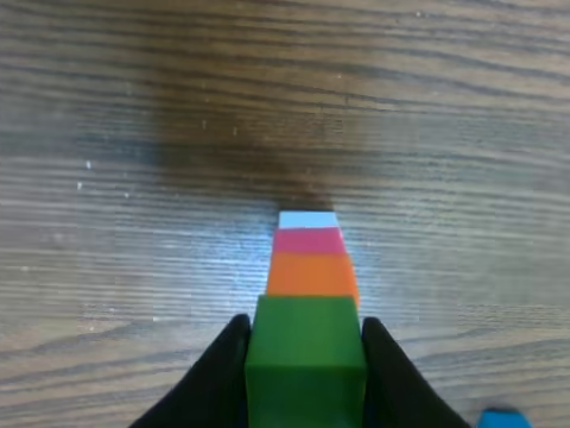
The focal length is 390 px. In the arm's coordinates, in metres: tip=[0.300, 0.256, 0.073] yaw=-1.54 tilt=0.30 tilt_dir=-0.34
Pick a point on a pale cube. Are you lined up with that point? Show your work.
Pale cube: pixel (308, 220)
Where the gripper would land: (307, 333)
Offset right in the image ≈ 0.004 m
Offset up in the image ≈ 0.004 m
Image right, in the arm's axes = (cos(yaw), sin(yaw)) = (cos(-1.54), sin(-1.54)) = (0.031, -1.000)
Image up, in the arm's axes = (-sin(yaw), cos(yaw)) = (1.000, 0.031)
Move = offset right * image right + offset up * image up = 0.004 * (0.031, -1.000) + 0.004 * (1.000, 0.031) = (0.004, -0.004) m
Target = tip + move = (0.300, 0.256) + (0.004, -0.004) = (0.304, 0.252) m
Distance to move = sqrt(0.004^2 + (-0.004)^2) = 0.006 m
Lined up (within 0.02 m)? 0.006 < 0.02, so yes
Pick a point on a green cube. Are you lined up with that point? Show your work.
Green cube: pixel (305, 346)
Where the gripper would land: (307, 333)
Offset right in the image ≈ -0.001 m
Offset up in the image ≈ 0.004 m
Image right, in the arm's axes = (cos(yaw), sin(yaw)) = (cos(-1.54), sin(-1.54)) = (0.031, -1.000)
Image up, in the arm's axes = (-sin(yaw), cos(yaw)) = (1.000, 0.031)
Move = offset right * image right + offset up * image up = -0.001 * (0.031, -1.000) + 0.004 * (1.000, 0.031) = (0.004, 0.001) m
Target = tip + move = (0.300, 0.256) + (0.004, 0.001) = (0.304, 0.257) m
Distance to move = sqrt(0.004^2 + 0.001^2) = 0.004 m
Lined up (within 0.02 m)? 0.004 < 0.02, so yes
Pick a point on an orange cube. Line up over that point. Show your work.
Orange cube: pixel (314, 276)
Where the gripper would land: (307, 333)
Offset right in the image ≈ 0.003 m
Offset up in the image ≈ 0.005 m
Image right, in the arm's axes = (cos(yaw), sin(yaw)) = (cos(-1.54), sin(-1.54)) = (0.031, -1.000)
Image up, in the arm's axes = (-sin(yaw), cos(yaw)) = (1.000, 0.031)
Move = offset right * image right + offset up * image up = 0.003 * (0.031, -1.000) + 0.005 * (1.000, 0.031) = (0.005, -0.003) m
Target = tip + move = (0.300, 0.256) + (0.005, -0.003) = (0.305, 0.253) m
Distance to move = sqrt(0.005^2 + (-0.003)^2) = 0.006 m
Already lined up (within 0.02 m)? 0.006 < 0.02, so yes
